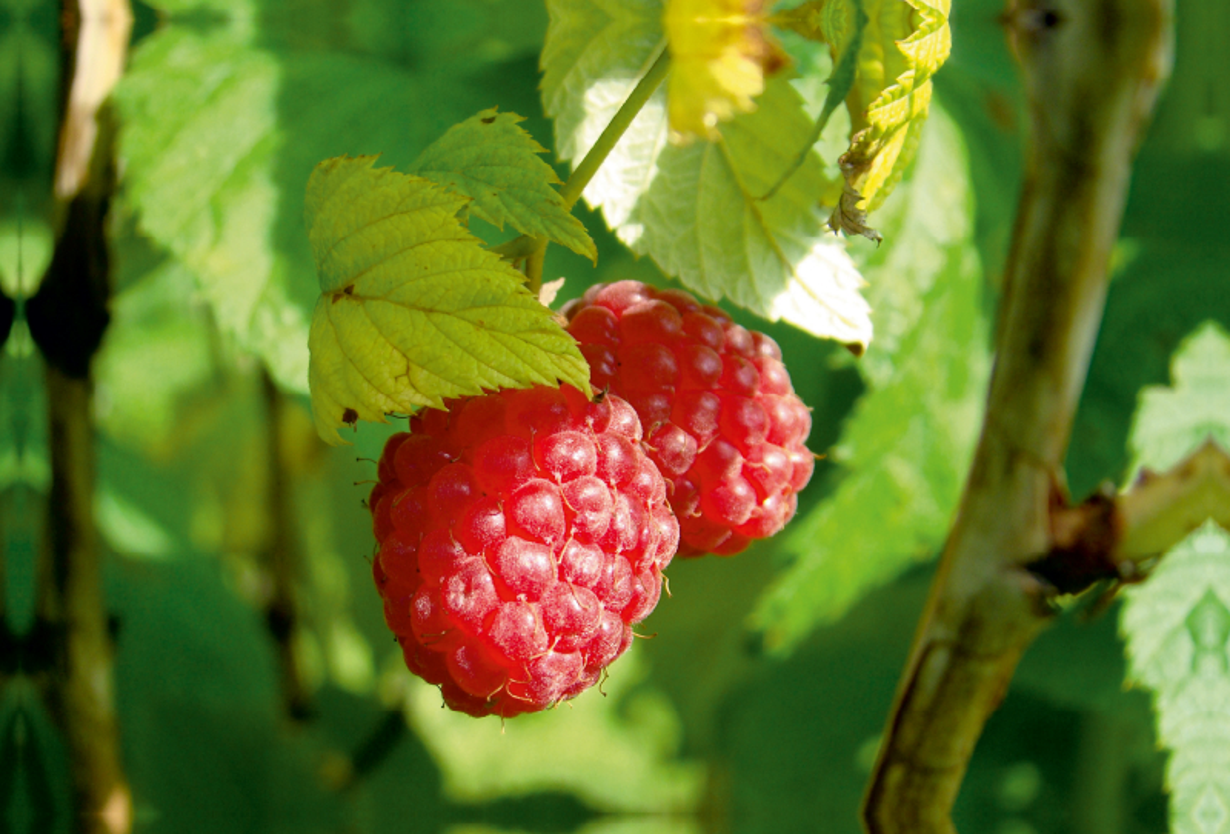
Query: open gripper how much for the yellow-green leaf near (414,302)?
Result: around 0.015 metres
Query: What's the raspberry near (520,543)'s width?
Result: around 0.019 metres
Query: Estimate the distance that separates the yellow-green leaf near (414,302) and the raspberry near (520,543).
Result: around 0.017 metres
